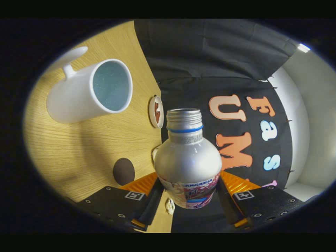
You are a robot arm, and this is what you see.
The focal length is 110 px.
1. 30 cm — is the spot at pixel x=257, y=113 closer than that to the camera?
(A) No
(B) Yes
A
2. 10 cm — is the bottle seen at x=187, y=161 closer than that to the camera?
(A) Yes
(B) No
A
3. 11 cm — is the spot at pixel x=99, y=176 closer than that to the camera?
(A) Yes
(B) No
B
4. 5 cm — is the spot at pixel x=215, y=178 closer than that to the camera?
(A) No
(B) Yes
A
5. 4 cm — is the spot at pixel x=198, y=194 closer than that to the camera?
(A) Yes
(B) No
B
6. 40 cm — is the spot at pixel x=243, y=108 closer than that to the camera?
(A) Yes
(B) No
B
